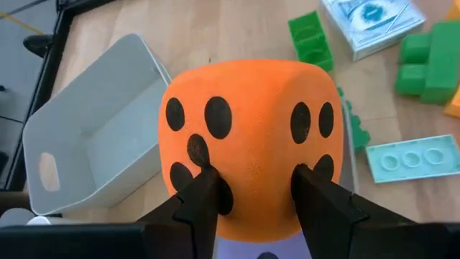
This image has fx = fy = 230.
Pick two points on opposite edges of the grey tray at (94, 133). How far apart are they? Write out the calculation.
Physical size ≈ 15.5 cm
Edges: (60, 92), (140, 185)
Size in the image = sqrt((140 - 60)^2 + (185 - 92)^2) = 123 px
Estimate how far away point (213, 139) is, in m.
0.093
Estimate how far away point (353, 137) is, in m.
0.203
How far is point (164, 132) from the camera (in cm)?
11.5
